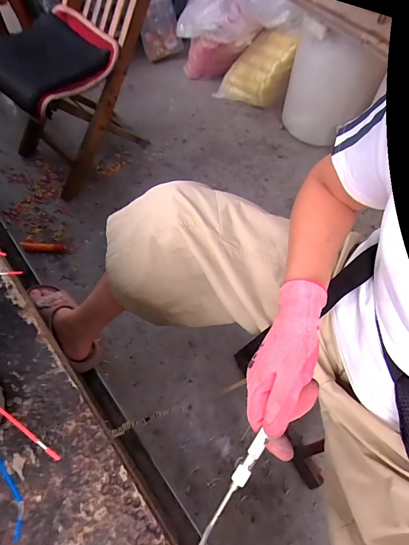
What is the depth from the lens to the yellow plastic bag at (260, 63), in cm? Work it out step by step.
Opposite edges: (278, 28), (260, 107)
Actual size across the line of sight ≈ 34.0 cm
Size in the image = √((278 − 260)² + (107 − 28)²) = 81 px
Focal length ≈ 320 px
Distance = focal length × actual size / size in the image = 320 × 34.0 / 81 = 134.3 cm
